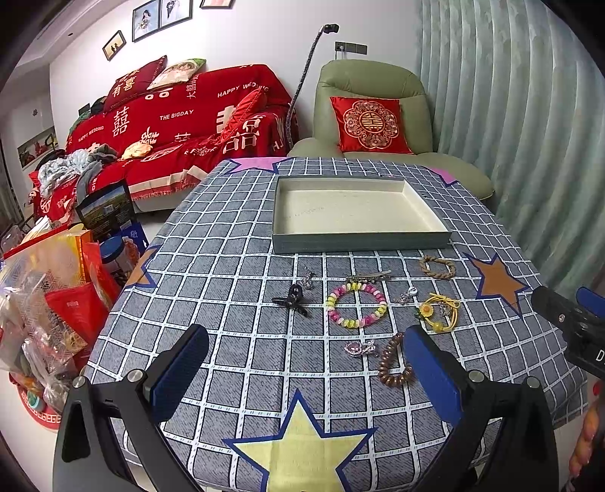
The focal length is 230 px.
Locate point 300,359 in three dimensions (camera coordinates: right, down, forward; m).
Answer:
(-0.005, 0.101, 0.221)

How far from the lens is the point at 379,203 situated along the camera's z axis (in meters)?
0.452

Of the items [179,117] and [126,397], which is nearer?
[126,397]

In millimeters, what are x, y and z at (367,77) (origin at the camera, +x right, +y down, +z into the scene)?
(387, -1128, 1093)

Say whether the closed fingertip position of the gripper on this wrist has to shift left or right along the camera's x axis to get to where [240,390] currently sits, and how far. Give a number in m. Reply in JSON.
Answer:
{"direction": "left", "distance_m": 0.062}

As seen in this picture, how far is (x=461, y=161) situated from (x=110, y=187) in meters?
1.486

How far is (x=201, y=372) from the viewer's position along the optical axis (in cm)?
20.3

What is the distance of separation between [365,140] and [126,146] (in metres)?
1.885

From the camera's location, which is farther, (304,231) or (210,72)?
(210,72)

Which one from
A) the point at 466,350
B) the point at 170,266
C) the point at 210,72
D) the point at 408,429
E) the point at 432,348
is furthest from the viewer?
the point at 210,72

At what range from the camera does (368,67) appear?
1070 millimetres

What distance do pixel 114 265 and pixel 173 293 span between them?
1.085 feet

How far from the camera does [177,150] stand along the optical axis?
1081mm

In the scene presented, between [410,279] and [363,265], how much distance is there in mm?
71

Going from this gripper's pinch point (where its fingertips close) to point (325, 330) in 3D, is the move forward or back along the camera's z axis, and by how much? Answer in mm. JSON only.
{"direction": "forward", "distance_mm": 115}

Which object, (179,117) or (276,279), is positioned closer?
(276,279)

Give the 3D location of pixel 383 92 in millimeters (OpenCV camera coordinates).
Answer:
(488, -1038, 1121)

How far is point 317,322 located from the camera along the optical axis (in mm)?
254

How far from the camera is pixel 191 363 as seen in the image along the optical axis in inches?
3.33

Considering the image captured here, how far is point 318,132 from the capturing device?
4.086 feet

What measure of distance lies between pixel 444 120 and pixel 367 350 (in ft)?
5.174

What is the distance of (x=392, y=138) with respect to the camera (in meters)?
1.073

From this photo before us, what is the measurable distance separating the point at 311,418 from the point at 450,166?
46.88 inches

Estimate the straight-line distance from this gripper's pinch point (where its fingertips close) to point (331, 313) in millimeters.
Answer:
132

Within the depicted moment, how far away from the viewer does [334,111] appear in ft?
3.737

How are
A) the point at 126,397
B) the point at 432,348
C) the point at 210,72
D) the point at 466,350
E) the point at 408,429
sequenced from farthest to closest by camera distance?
the point at 210,72, the point at 466,350, the point at 408,429, the point at 432,348, the point at 126,397

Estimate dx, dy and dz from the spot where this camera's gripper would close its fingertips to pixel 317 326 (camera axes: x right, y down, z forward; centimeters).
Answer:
(1.4, 3.9, 12.0)
